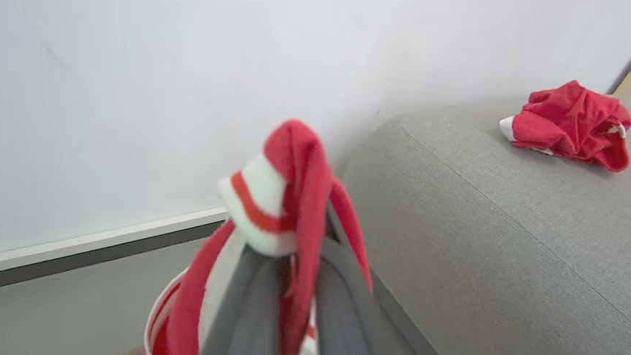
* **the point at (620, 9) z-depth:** 104cm
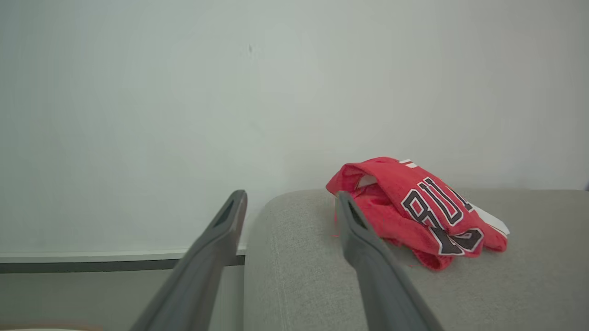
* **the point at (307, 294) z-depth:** 26cm
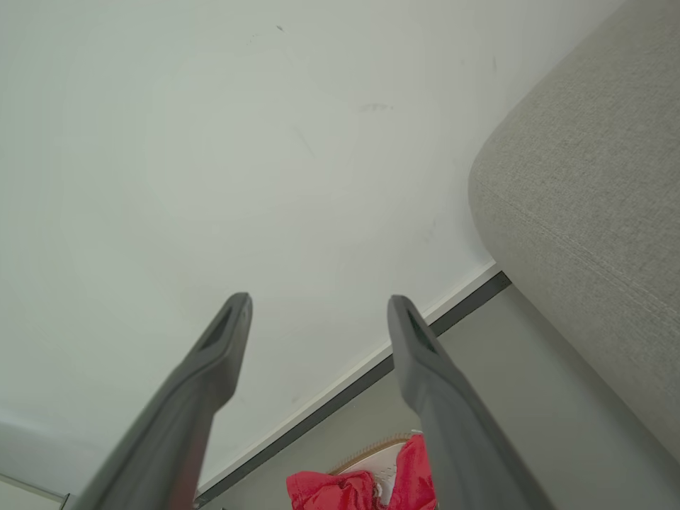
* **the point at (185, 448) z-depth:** 6cm
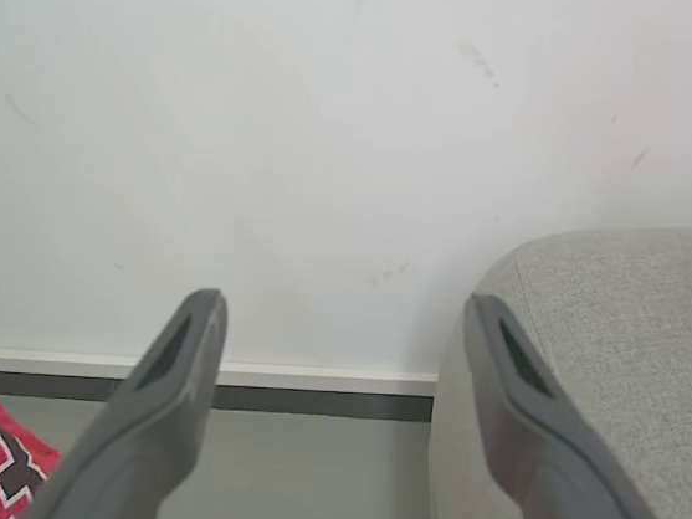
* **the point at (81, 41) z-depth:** 54cm
